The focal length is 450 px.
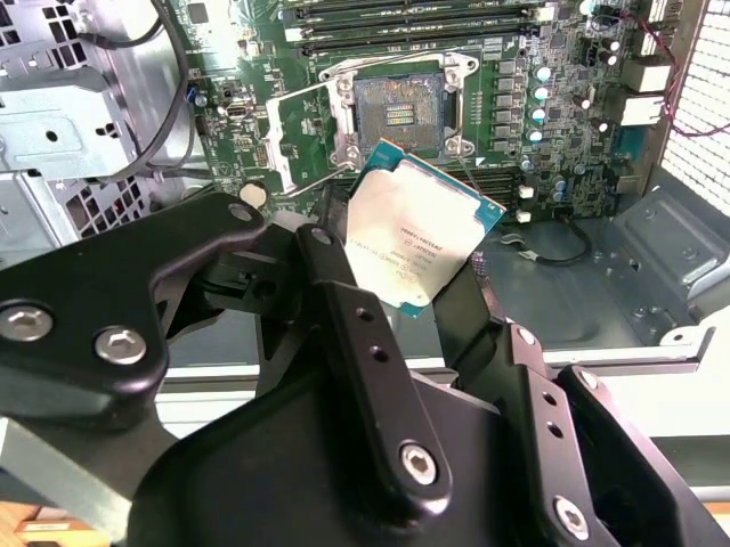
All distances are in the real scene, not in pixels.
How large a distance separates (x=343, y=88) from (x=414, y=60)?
0.158 ft

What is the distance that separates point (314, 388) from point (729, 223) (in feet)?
0.829

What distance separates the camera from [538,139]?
0.310 m

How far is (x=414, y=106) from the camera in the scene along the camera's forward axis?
303 mm

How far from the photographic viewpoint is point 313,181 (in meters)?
0.338

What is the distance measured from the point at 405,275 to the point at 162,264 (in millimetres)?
88

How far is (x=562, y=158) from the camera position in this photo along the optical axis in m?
0.322

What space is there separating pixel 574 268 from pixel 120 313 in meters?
0.296

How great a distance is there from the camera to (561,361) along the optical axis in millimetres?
230

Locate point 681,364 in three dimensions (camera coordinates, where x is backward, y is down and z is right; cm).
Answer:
(-22.8, 4.8, 16.2)

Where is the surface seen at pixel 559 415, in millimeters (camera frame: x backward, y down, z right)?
(-90, 29, 39)

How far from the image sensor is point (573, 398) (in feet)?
0.359

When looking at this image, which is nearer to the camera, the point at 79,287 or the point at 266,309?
the point at 79,287

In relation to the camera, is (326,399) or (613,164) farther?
(613,164)

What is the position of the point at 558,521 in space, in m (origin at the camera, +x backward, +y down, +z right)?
(-0.065, 0.037, 0.028)

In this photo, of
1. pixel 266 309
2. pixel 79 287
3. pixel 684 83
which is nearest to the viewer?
pixel 79 287

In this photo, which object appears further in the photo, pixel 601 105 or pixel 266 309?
pixel 601 105

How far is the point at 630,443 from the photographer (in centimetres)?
9.5

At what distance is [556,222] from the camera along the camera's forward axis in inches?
13.82

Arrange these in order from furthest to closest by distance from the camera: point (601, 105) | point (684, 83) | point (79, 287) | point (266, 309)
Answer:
1. point (601, 105)
2. point (684, 83)
3. point (266, 309)
4. point (79, 287)

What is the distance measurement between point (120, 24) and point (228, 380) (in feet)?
0.792

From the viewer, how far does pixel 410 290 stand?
0.155 meters

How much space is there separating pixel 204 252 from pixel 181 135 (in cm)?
28.4
